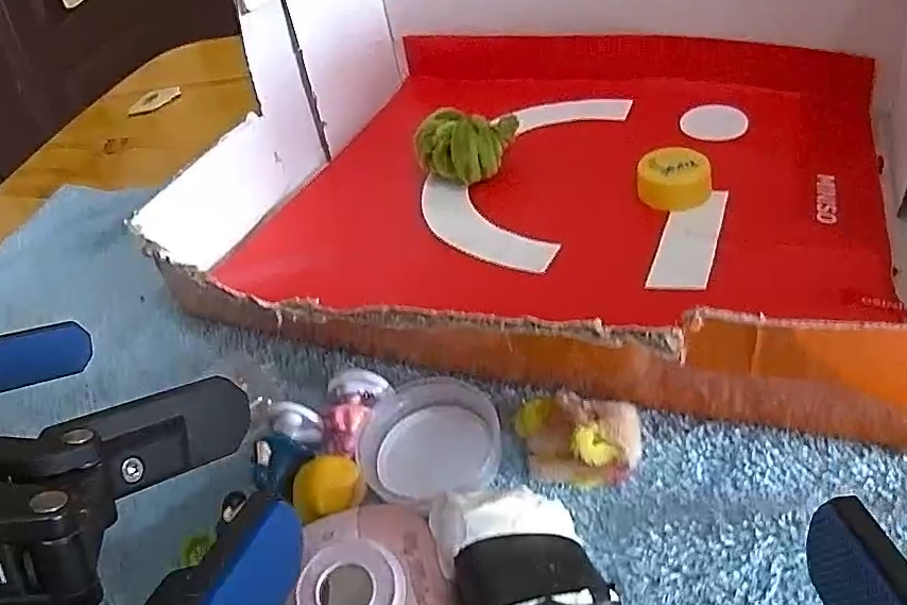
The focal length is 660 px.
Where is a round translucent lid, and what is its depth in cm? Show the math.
Position in the image: (429, 439)
Endpoints: (357, 456), (500, 424)
Size in the image = sqrt((500 - 357)^2 + (456 - 424)^2) = 147 px
True size: about 4.1 cm
Depth = focal length * true size / size in the image = 660 * 4.1 / 147 = 18.4 cm
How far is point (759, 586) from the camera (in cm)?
14.2
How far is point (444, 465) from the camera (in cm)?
17.3
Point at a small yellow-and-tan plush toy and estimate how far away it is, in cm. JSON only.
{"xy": [583, 439], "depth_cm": 16.0}
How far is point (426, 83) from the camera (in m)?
0.352
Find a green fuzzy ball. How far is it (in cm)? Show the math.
Position in the image: (463, 144)
Endpoints: (414, 142), (503, 153)
Size in the image = sqrt((503 - 414)^2 + (153 - 142)^2) = 90 px
True size: about 3.7 cm
Depth = focal length * true size / size in the image = 660 * 3.7 / 90 = 27.1 cm
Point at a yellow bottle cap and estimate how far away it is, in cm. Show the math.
Position in the image: (673, 175)
Endpoints: (636, 184), (711, 174)
Size in the image = sqrt((711 - 636)^2 + (184 - 174)^2) = 76 px
True size: about 2.9 cm
Depth = focal length * true size / size in the image = 660 * 2.9 / 76 = 25.2 cm
